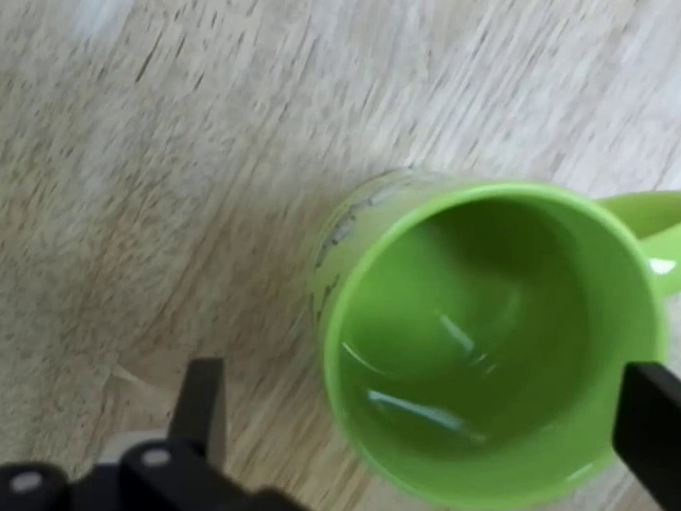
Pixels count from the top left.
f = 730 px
Q: Please compute the straight-line distance between point (408,98) and point (563,478). [metres] Reply in plain English.
A: Roughly 0.138 m in a straight line.
Q: how far away is point (561,81) from the camera in this shot
[metres] Reply in plain English.
A: Roughly 0.268 m.
Q: How far is point (309,31) away from point (669,69) in metres? Reply in plain English.
A: My estimate is 0.127 m.
Q: distance camera point (408,98)
[metres] Reply in plain English.
A: About 0.263 m from the camera.
Q: dist point (489,23) to point (561,81) in metres? Reply in plain English.
A: Best guess: 0.033 m.
Q: depth of point (309,31)
[metres] Reply in plain English.
A: Roughly 0.256 m from the viewpoint.
